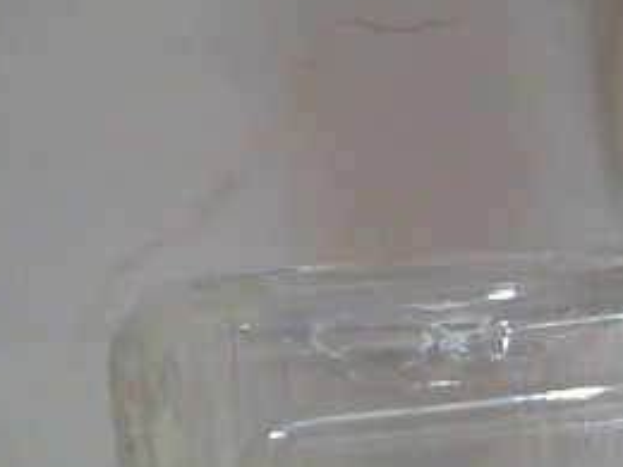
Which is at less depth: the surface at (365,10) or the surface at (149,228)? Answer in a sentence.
The surface at (149,228) is in front.
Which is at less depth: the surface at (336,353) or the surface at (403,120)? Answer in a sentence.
The surface at (336,353) is in front.
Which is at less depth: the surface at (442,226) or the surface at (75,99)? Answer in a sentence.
The surface at (75,99) is in front.
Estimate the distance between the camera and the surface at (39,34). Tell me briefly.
About 26.6 cm from the camera.
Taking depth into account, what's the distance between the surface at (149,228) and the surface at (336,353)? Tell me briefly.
21.6 cm or so.
